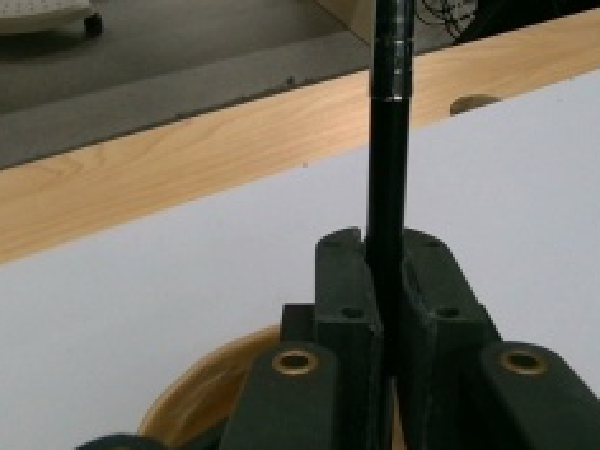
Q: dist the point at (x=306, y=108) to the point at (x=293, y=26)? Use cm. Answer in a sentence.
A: Measured point to point, the point at (x=306, y=108) and the point at (x=293, y=26) are 145.4 cm apart.
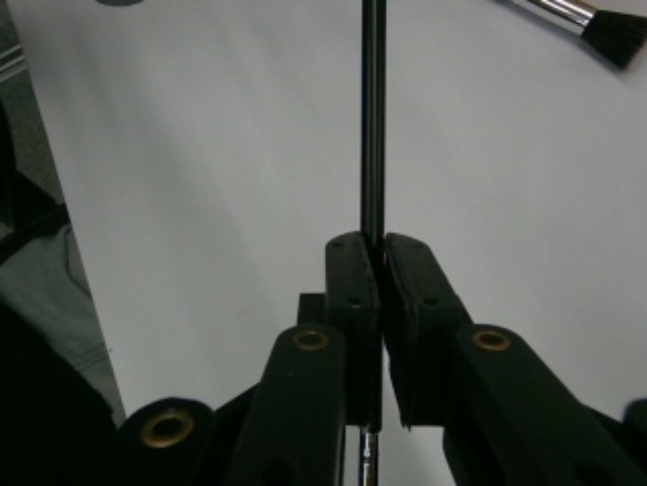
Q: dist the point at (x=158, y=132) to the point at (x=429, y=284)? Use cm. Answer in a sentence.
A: Measured point to point, the point at (x=158, y=132) and the point at (x=429, y=284) are 21.9 cm apart.
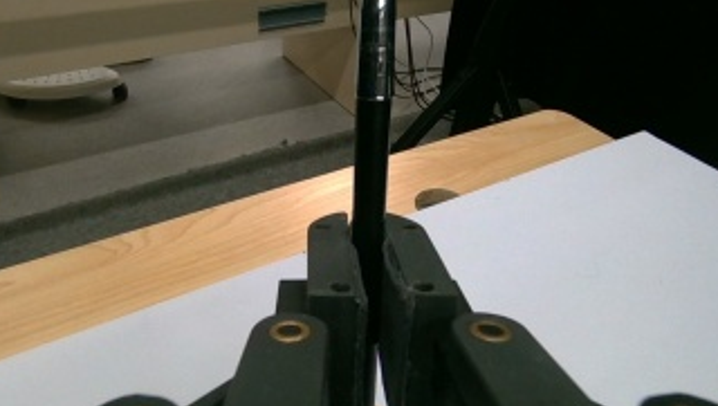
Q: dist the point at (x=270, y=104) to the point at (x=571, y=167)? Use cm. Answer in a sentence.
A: Measured point to point, the point at (x=270, y=104) and the point at (x=571, y=167) are 142.1 cm apart.
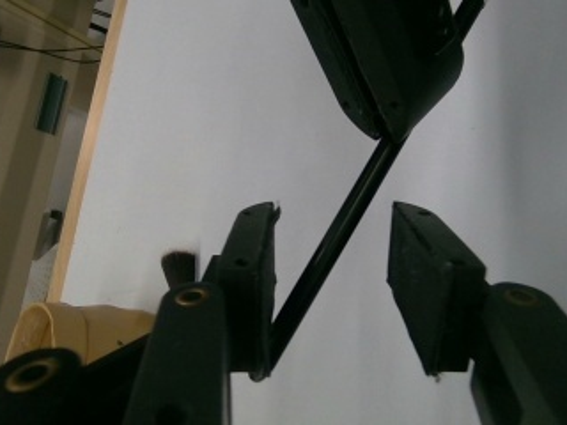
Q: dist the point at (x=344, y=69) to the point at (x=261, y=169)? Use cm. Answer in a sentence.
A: Measured point to point, the point at (x=344, y=69) and the point at (x=261, y=169) are 16.0 cm apart.
